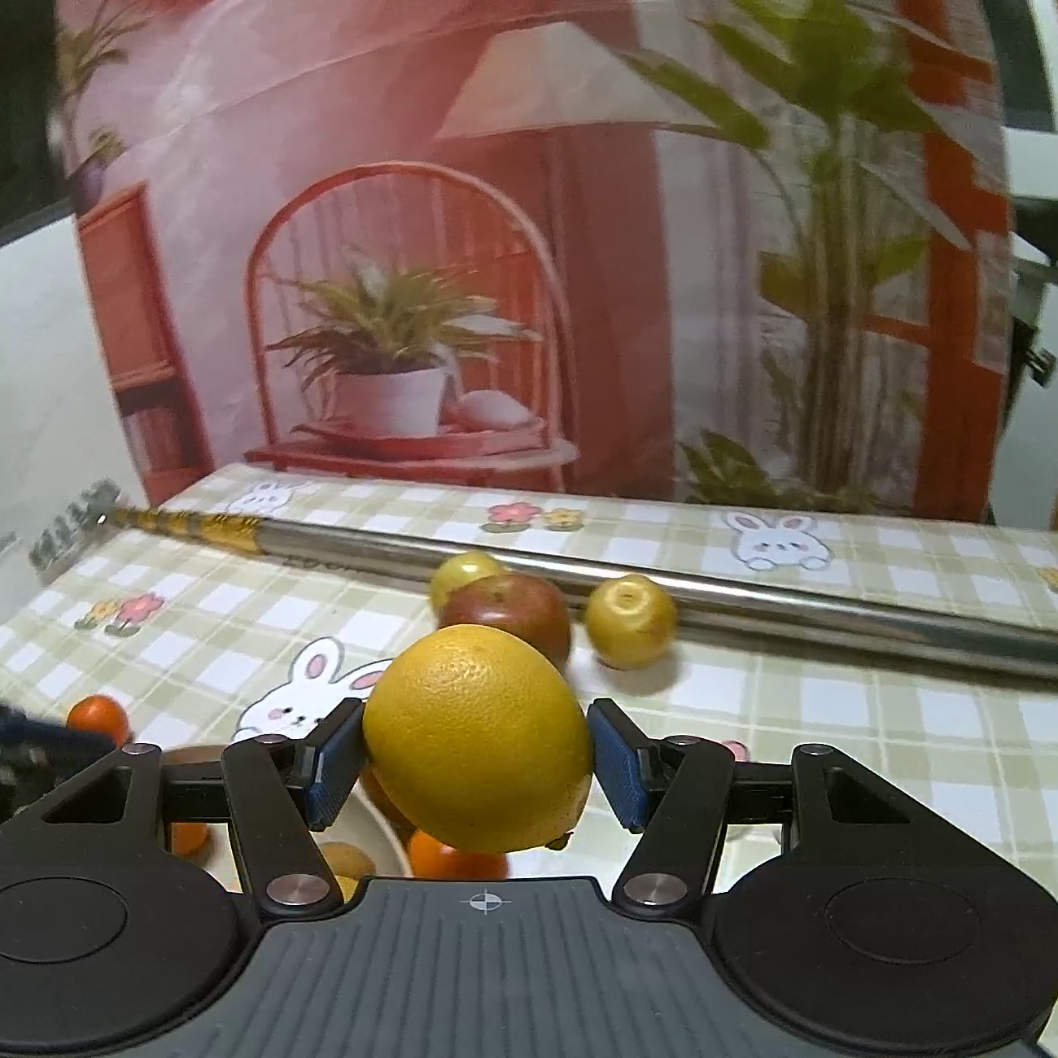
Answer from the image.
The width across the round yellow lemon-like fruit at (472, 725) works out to 4.7 cm.
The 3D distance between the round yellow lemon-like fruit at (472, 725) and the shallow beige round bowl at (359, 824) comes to 12.9 cm.
